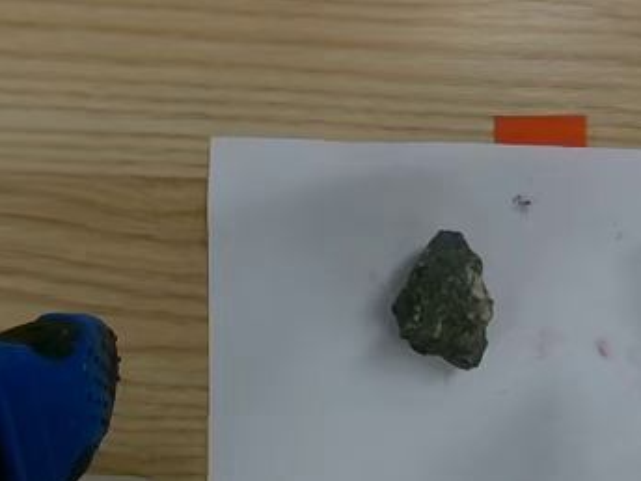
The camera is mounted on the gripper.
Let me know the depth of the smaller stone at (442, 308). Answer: around 14.6 cm
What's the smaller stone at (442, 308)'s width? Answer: around 1.9 cm
